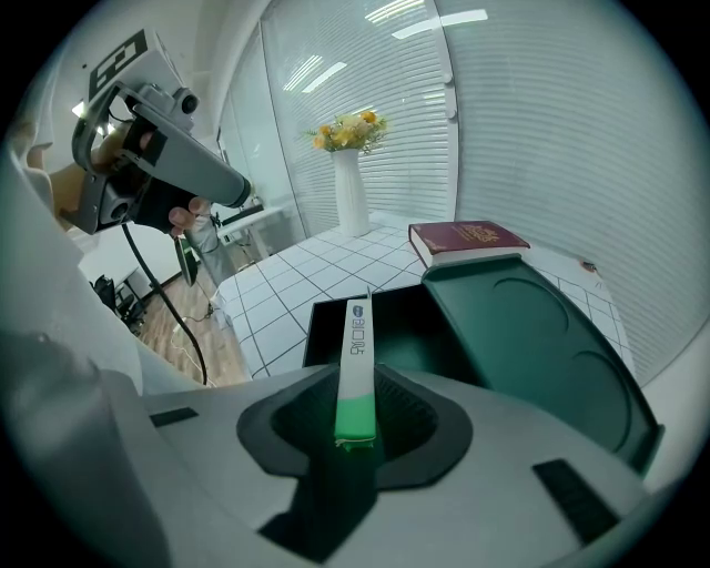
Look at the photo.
Of the spot at pixel (443, 344) and the spot at pixel (484, 192), nearest the camera position is the spot at pixel (443, 344).
The camera is separated from the spot at pixel (464, 255) by 26.0cm.
The z-distance from the camera to the spot at pixel (252, 270) is 41.2cm.
The depth of the spot at pixel (484, 272) is 15.9cm.
The spot at pixel (464, 255) and the spot at pixel (202, 317) sit about 229.3cm from each other.
From the spot at pixel (484, 192) to the spot at pixel (252, 270) it is 70.1cm.
The spot at pixel (227, 224) is at a depth of 145.9cm.
The range from the camera to the spot at pixel (202, 317) is 145.3cm.
